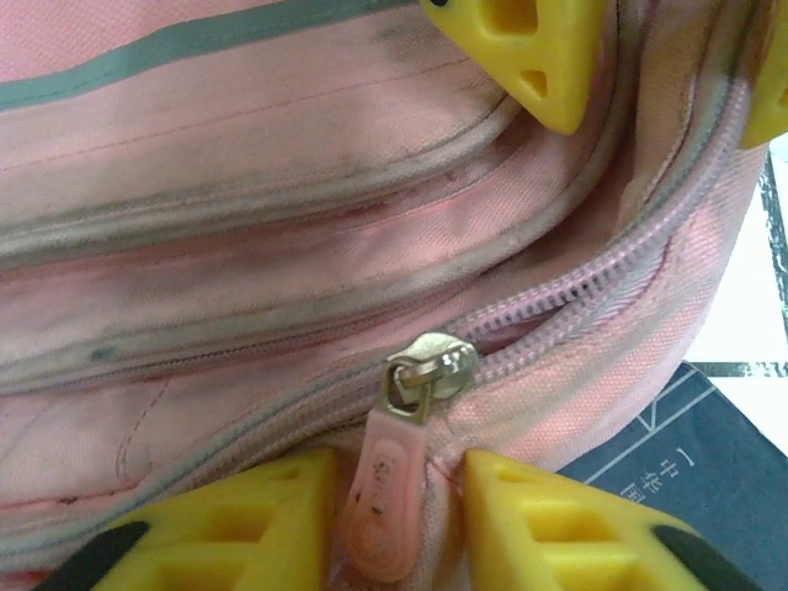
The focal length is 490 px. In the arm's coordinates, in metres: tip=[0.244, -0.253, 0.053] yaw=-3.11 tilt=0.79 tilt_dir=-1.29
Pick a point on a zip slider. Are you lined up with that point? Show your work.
Zip slider: at (382, 516)
Where the gripper would land if lowered vertically: (398, 475)
Gap right in the image ≈ 0.002 m
Gap up in the image ≈ -0.004 m
Image right, in the arm's axes = (cos(yaw), sin(yaw)) = (cos(-3.11), sin(-3.11)) = (-1.000, -0.032)
Image up, in the arm's axes = (-sin(yaw), cos(yaw)) = (0.032, -1.000)
Move = gap right × image right + gap up × image up = 0.002 × (-1.000, -0.032) + (-0.004) × (0.032, -1.000) = (-0.002, 0.004) m
Target = tip + move = (0.244, -0.253) + (-0.002, 0.004) = (0.242, -0.249) m
Distance to move = √((-0.002)² + 0.004²) = 0.004 m
Lined up (within 0.02 m)? 0.004 < 0.02, so yes
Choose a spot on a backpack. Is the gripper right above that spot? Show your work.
Backpack: at (291, 228)
Where the gripper would land if lowered vertically: (398, 475)
Gap right in the image ≈ -0.023 m
Gap up in the image ≈ 0.052 m
Image right, in the arm's axes = (cos(yaw), sin(yaw)) = (cos(-3.11), sin(-3.11)) = (-1.000, -0.032)
Image up, in the arm's axes = (-sin(yaw), cos(yaw)) = (0.032, -1.000)
Move = gap right × image right + gap up × image up = -0.023 × (-1.000, -0.032) + 0.052 × (0.032, -1.000) = (0.025, -0.051) m
Target = tip + move = (0.244, -0.253) + (0.025, -0.051) = (0.269, -0.304) m
Distance to move = √(0.025² + (-0.051)²) = 0.057 m
Lined up (within 0.02 m)? 0.057 ≥ 0.02, so no
